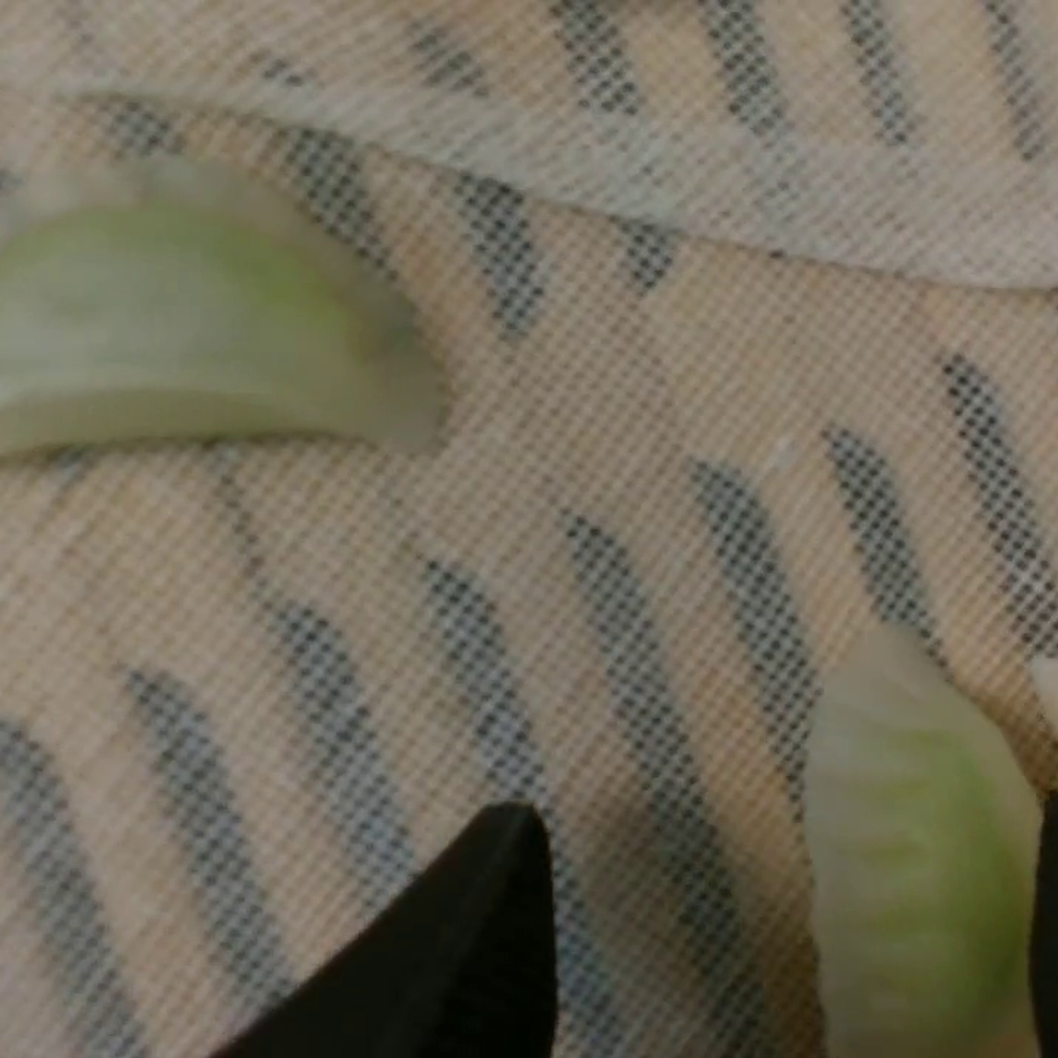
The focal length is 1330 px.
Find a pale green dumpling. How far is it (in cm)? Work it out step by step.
Location: (147, 310)
Edge pixels: (148, 161), (163, 438)
Apparent span = √((163 − 148)² + (438 − 161)²) = 277 px
Physical span ≈ 2.5 cm
Depth = focal length × physical span ÷ apparent span = 1330 × 2.5 ÷ 277 = 12.0 cm
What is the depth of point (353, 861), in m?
0.125
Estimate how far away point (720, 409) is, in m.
0.129
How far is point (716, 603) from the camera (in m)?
0.130
